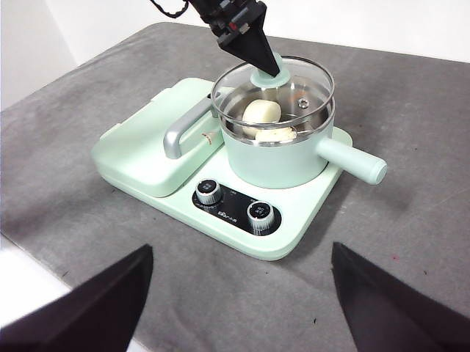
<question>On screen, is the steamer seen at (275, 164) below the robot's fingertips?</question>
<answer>No.</answer>
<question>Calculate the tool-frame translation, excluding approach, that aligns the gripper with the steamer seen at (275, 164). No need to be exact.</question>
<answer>Aligning the claw with the steamer seen at (275, 164) in the tool frame takes 43mm to the right and 69mm down.</answer>
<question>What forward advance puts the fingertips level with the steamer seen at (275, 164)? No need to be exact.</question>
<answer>295mm in the pointing direction.</answer>
